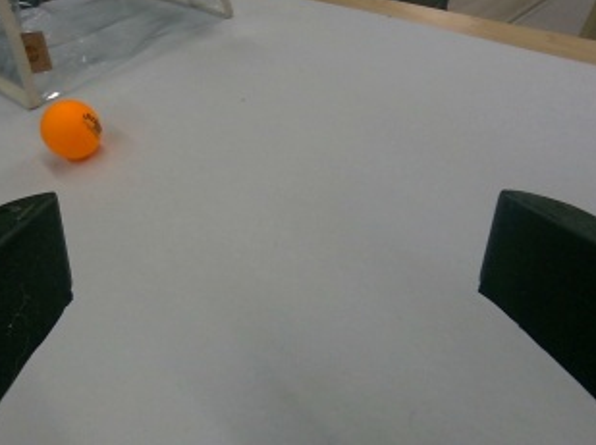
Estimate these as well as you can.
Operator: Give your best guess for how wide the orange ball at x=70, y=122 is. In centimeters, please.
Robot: 3.8 cm
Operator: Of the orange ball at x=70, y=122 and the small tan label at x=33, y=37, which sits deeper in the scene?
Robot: the small tan label
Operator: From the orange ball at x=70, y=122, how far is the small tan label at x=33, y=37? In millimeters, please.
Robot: 117 mm
